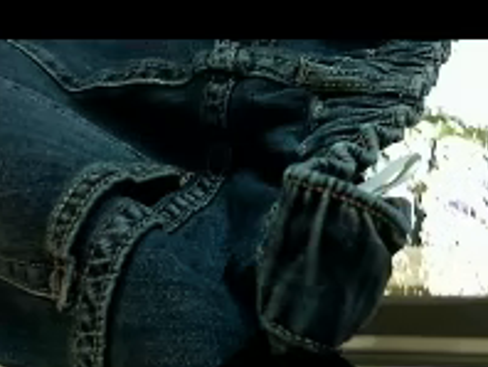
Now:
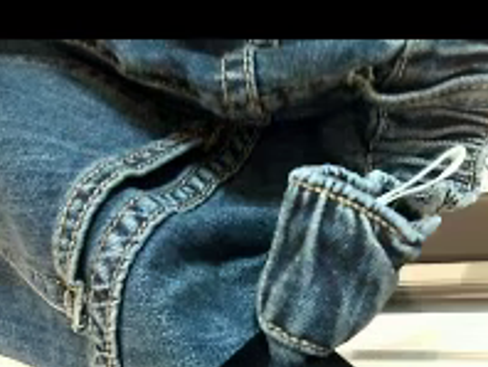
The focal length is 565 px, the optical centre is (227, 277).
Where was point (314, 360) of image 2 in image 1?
on the gripper
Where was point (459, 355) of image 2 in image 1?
out of view
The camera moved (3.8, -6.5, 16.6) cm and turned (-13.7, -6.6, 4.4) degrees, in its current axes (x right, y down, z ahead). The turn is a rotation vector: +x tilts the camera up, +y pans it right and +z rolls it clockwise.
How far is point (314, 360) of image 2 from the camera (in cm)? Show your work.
Same point in image 1: it moves with the camera, so can't triangulate
Estimated depth ≈ 13.9 cm
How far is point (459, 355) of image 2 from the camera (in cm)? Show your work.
Same point in image 1: out of view, so can't triangulate
Estimated depth ≈ 34.5 cm
